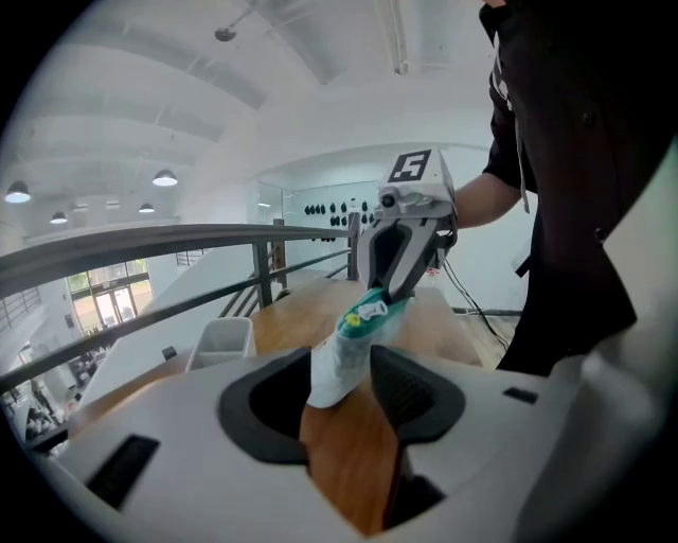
Input: Is it more than 5 metres from the camera to the point at x=228, y=279?
a) No b) Yes
Output: a)
Input: How far does the camera sit from the point at x=331, y=293?
a) 0.7 metres b) 1.4 metres
Output: a)
Input: Please report the distance between the lens and the point at x=341, y=232.
a) 0.7 metres b) 1.6 metres
Output: b)
Input: Does the point at x=376, y=178 lie beyond 2 metres of the camera?
a) No b) Yes
Output: b)
Input: Along the viewing direction, how far away is the point at x=231, y=167?
a) 4.8 metres b) 2.7 metres
Output: b)
Input: Checking: how far is the point at x=331, y=293 from the point at x=228, y=279?
a) 3.1 metres b) 1.9 metres
Output: b)
Input: The point at x=468, y=354 vs the point at x=423, y=248, which is nearer the lens?
a) the point at x=423, y=248 b) the point at x=468, y=354
Output: a)
